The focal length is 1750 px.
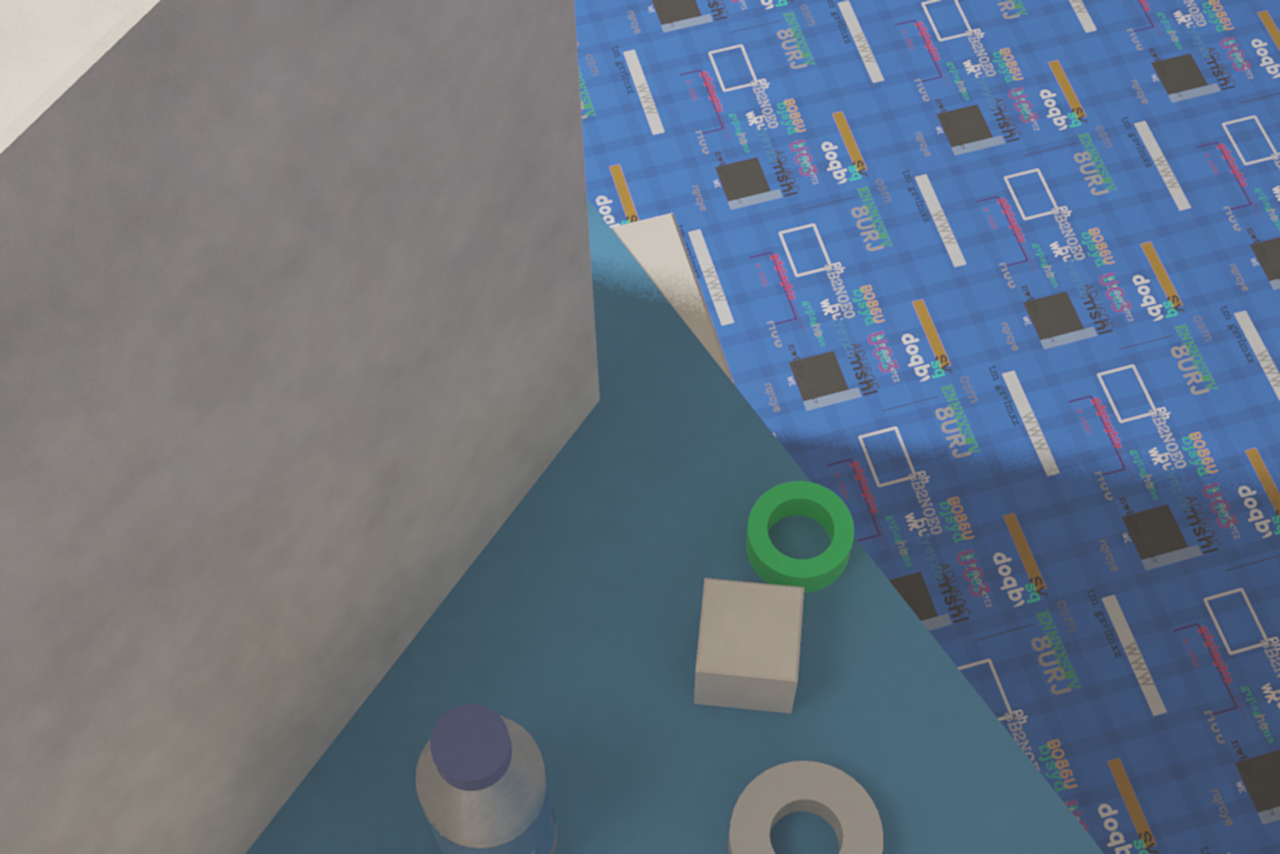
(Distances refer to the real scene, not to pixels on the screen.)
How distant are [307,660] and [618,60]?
4.488 feet

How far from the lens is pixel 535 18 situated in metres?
0.60

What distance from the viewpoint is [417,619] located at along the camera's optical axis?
815 mm

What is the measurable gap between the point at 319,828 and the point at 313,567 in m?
0.16

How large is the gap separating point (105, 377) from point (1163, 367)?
4.826ft

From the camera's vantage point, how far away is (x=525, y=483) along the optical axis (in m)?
0.85

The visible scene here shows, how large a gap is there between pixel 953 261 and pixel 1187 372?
26.5 cm

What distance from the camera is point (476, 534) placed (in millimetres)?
826

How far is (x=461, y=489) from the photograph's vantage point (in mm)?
778

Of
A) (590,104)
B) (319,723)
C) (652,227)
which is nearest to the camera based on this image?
(319,723)

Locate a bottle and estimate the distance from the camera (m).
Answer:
[485,786], 0.660 m

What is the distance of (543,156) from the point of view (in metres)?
0.67

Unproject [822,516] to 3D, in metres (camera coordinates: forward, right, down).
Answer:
(0.841, 0.088, 0.043)

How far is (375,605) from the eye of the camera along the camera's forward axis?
759mm

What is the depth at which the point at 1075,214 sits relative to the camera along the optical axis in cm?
188.0

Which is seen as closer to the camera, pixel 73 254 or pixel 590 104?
pixel 73 254

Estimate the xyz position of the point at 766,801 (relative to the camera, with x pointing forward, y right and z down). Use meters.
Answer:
(0.765, 0.055, 0.164)

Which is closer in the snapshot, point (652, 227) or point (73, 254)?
point (73, 254)
